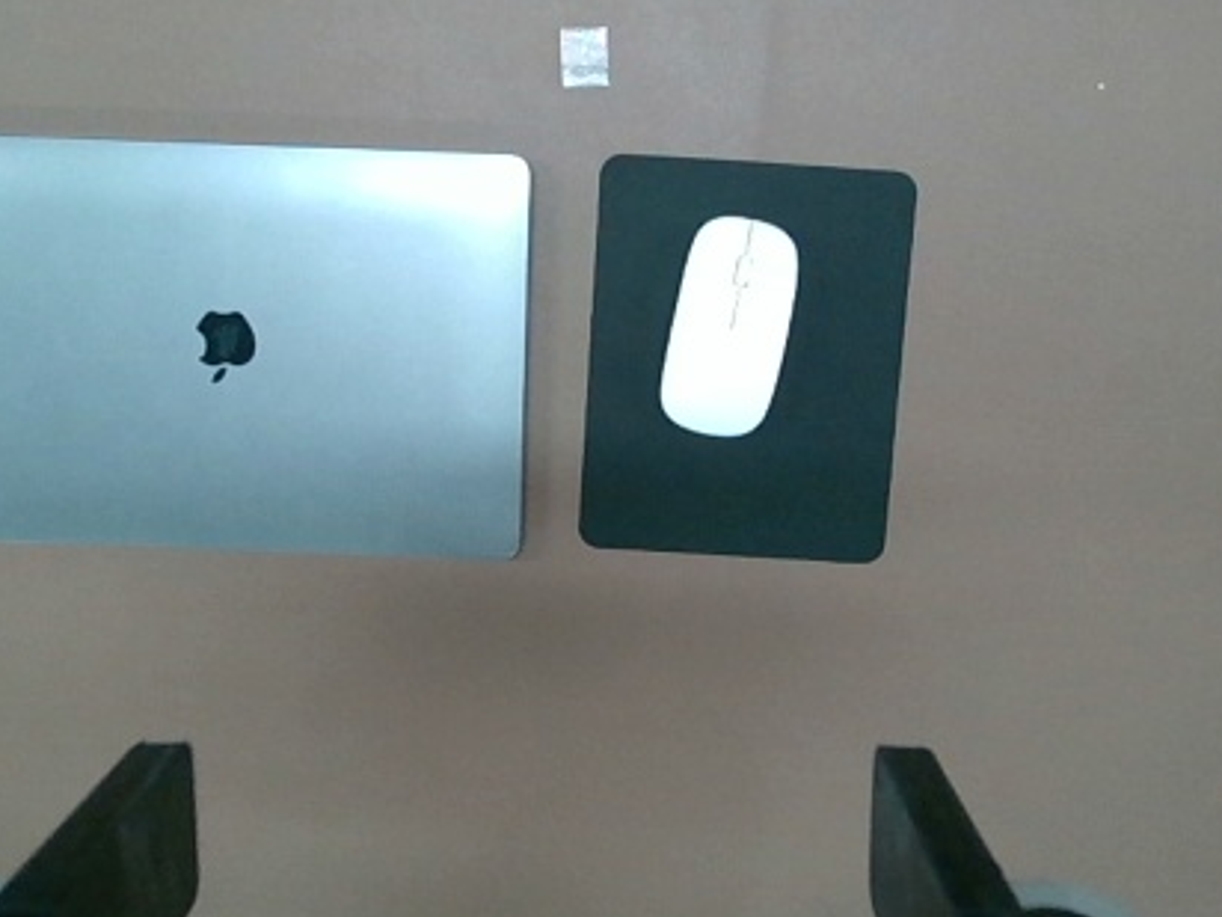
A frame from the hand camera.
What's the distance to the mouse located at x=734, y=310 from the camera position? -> 60.1cm
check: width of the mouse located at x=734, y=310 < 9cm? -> yes
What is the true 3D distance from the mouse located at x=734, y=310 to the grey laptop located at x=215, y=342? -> 27.0cm
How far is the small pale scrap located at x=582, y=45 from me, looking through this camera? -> 58.6cm
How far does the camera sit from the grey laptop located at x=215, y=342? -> 59.5cm
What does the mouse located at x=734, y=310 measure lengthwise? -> 11.3cm
